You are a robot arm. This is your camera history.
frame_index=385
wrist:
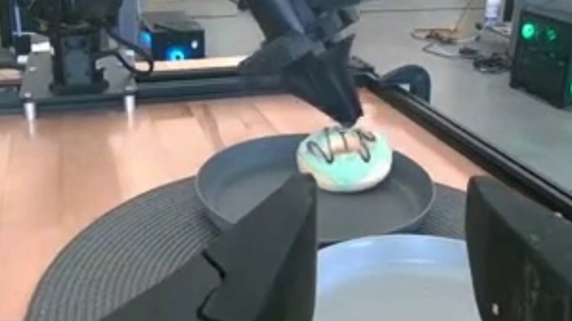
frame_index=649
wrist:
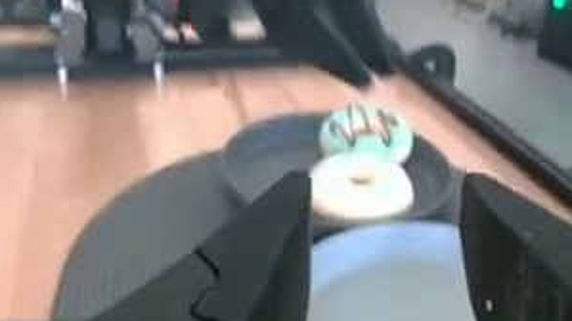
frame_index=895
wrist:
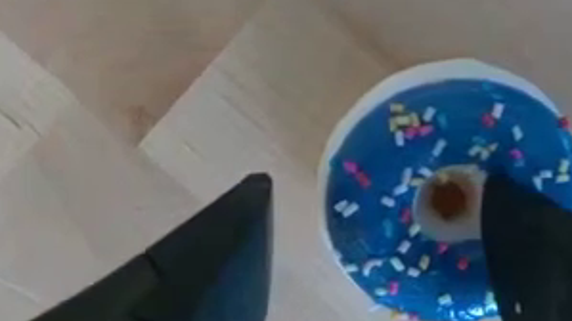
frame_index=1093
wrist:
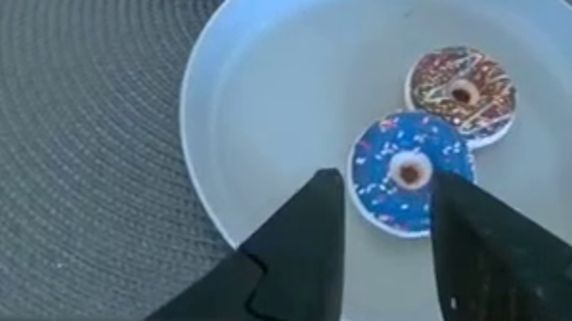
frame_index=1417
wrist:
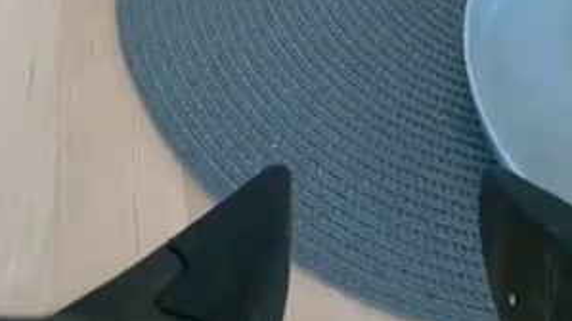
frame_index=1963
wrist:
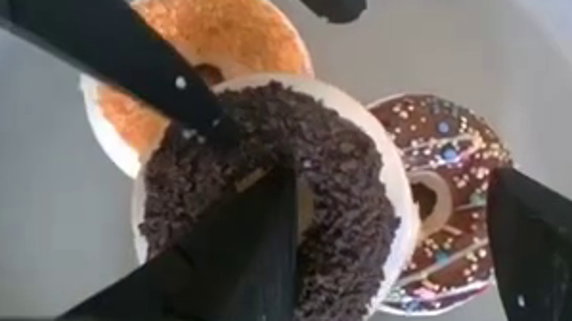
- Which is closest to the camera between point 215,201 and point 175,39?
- point 215,201
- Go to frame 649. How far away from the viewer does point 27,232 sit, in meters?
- 0.462 meters
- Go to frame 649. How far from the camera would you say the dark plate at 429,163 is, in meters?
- 0.544 meters
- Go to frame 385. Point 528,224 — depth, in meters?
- 0.082 meters
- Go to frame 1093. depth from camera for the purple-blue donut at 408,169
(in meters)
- 0.239 meters
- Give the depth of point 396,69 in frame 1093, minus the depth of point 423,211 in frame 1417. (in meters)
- 0.053 meters
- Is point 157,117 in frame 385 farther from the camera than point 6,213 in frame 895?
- yes
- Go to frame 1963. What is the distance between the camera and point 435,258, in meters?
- 0.130 meters
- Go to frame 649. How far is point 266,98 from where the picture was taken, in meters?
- 0.707 meters
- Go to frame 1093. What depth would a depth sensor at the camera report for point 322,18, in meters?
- 0.296 meters
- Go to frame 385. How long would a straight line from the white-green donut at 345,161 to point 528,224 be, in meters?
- 0.442 meters
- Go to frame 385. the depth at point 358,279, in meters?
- 0.413 meters
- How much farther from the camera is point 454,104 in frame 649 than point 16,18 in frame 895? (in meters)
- 0.569 meters
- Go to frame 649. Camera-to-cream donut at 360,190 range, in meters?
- 0.465 meters
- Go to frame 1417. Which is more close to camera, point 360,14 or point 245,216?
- point 245,216
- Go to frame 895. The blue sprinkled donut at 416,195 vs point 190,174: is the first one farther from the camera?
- no
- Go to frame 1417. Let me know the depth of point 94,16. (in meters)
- 0.271 meters
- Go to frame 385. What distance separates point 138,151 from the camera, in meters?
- 0.623 meters
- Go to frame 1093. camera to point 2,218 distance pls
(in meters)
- 0.248 meters
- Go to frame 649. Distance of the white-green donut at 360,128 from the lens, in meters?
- 0.552 meters
